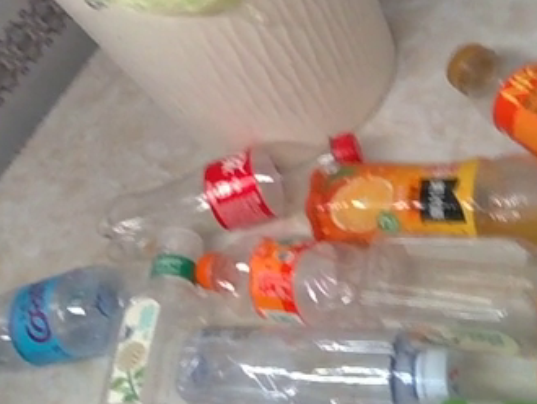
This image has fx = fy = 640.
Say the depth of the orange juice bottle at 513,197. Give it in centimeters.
39 cm
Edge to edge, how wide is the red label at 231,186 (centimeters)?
4 cm
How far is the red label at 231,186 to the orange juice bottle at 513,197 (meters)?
0.21 m
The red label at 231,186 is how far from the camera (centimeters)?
52 cm
